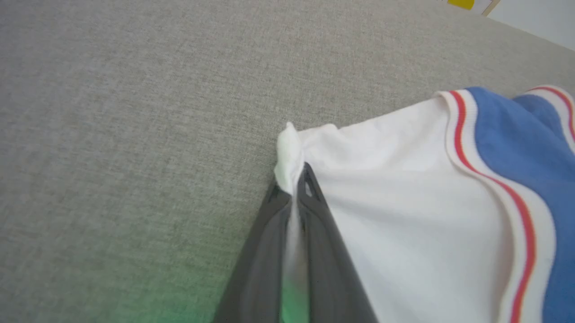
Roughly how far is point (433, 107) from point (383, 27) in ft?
0.246

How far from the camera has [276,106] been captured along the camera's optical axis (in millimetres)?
112

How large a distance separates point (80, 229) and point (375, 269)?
0.383 feet

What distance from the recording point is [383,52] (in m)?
0.143

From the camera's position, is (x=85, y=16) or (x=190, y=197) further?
(x=85, y=16)

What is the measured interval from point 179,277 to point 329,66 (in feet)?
0.418

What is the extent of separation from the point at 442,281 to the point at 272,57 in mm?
140

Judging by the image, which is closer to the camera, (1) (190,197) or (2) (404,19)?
(1) (190,197)

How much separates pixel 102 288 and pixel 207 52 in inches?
4.68

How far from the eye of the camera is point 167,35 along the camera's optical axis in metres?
0.128

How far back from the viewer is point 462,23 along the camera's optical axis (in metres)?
0.184

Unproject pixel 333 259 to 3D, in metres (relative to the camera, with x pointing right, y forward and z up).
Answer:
(0.013, 0.061, -0.030)

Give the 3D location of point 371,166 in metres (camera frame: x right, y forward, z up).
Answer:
(0.043, 0.109, -0.007)

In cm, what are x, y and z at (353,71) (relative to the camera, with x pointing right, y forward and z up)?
(4.0, 13.0, 4.9)

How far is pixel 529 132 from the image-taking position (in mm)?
120

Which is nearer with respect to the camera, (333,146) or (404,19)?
(333,146)

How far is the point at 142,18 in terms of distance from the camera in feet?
0.438

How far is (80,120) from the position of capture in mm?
98

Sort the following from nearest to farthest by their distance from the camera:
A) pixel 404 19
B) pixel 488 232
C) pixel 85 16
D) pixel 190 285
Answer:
pixel 190 285, pixel 488 232, pixel 85 16, pixel 404 19

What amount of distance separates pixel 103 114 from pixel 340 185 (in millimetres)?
116

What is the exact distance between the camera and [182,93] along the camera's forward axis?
4.31 inches

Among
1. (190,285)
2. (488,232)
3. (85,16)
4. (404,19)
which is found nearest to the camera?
(190,285)

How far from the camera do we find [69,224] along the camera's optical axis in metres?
0.080
